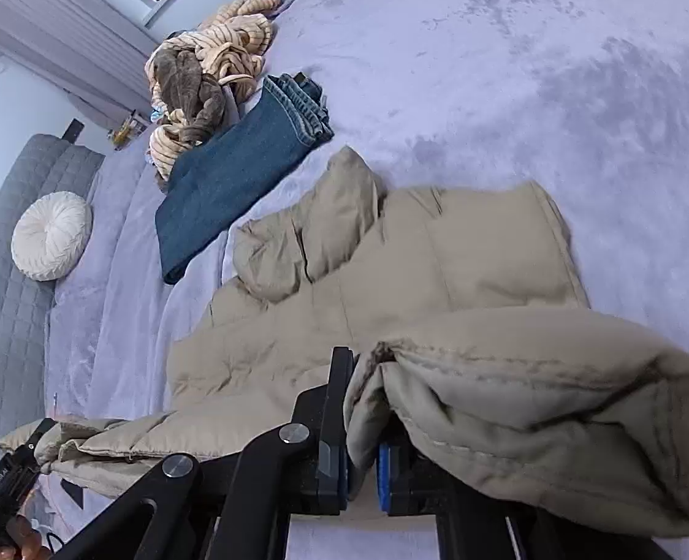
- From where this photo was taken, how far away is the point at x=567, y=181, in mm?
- Around 309 mm.
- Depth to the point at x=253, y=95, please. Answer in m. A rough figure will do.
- Roughly 0.82 m.
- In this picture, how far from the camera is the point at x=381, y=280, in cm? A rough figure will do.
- I'd estimate 35 cm.
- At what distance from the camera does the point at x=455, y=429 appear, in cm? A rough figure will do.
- 6 cm from the camera.
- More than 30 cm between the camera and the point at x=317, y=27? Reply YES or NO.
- YES
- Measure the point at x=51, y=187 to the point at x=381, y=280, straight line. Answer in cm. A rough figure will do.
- Looks like 166 cm.
